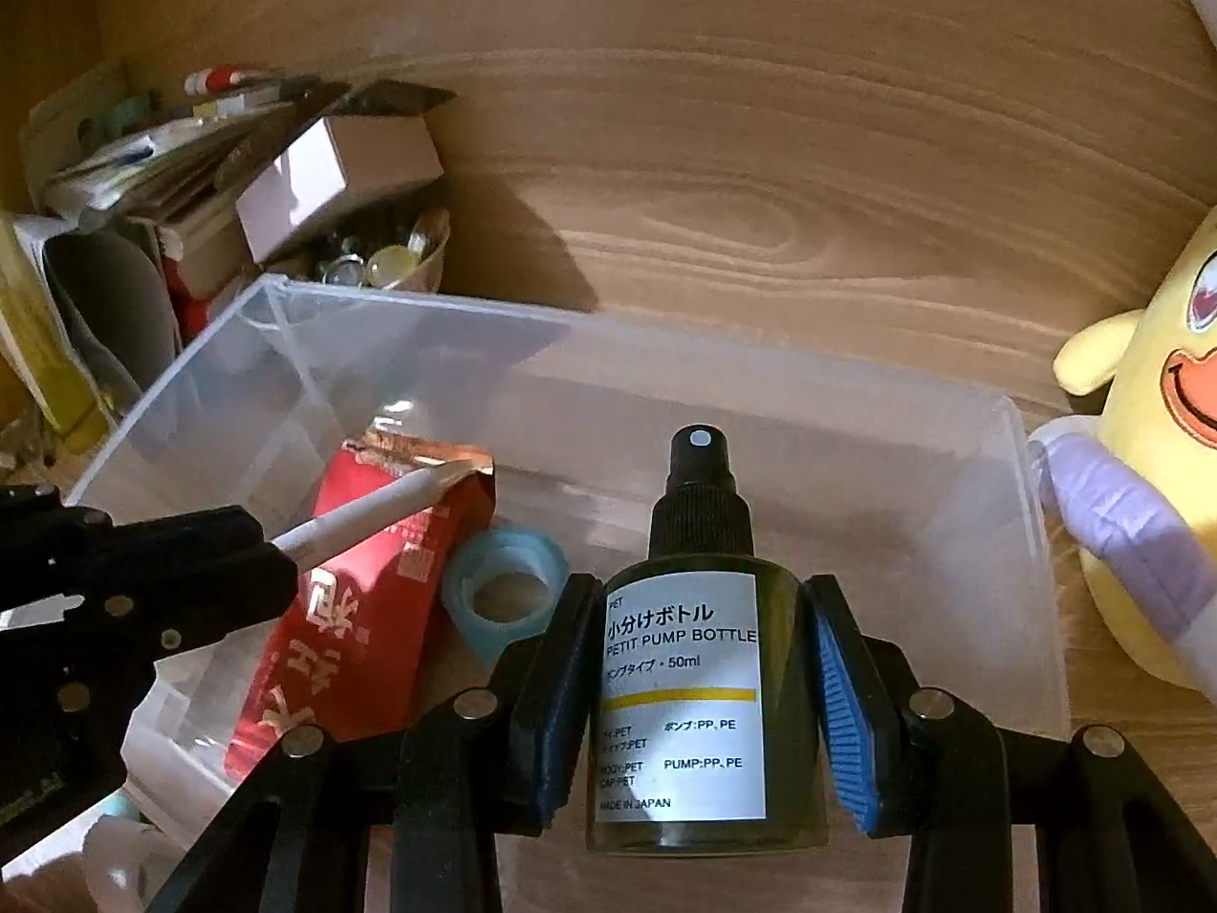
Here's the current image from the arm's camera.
<question>Judging by the image, how wide do you think the small green pump bottle located at (705,725) is?</question>
<answer>1.4 in</answer>
<question>which is nearer, the red packet located at (337,664) or the small green pump bottle located at (705,725)</question>
<answer>the small green pump bottle</answer>
<question>distance the red packet located at (337,664) and the small green pump bottle located at (705,725)</question>
<answer>5.0 in</answer>
